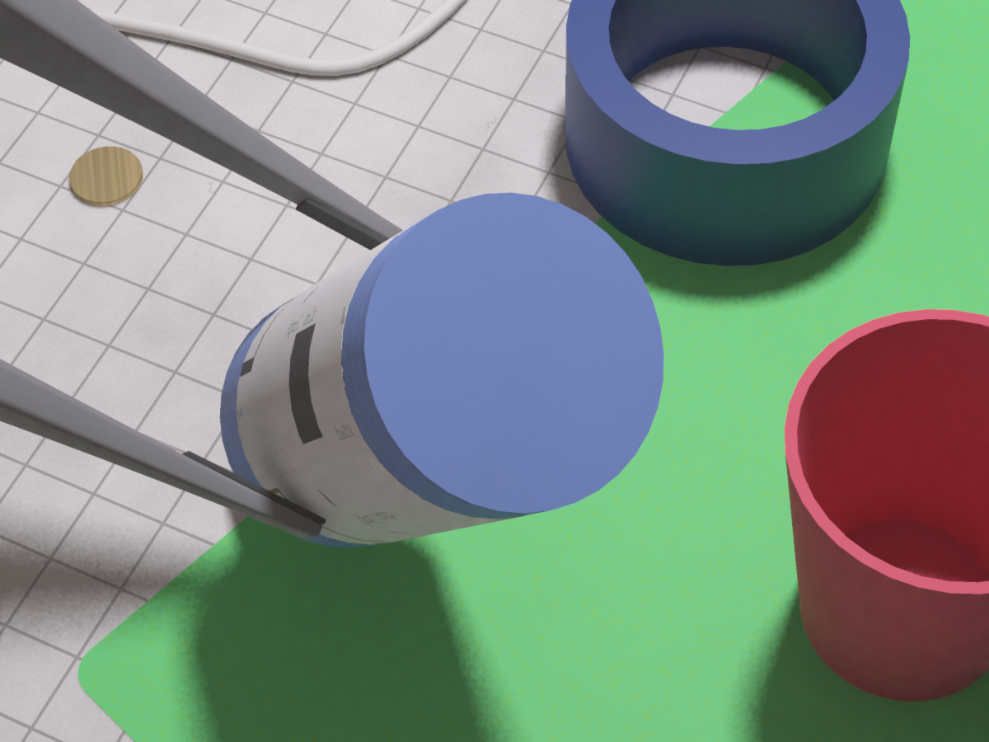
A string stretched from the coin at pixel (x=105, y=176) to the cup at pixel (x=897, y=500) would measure 10.4 inches.
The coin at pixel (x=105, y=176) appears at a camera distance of 25.7 inches.
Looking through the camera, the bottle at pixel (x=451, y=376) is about 16.5 inches away.
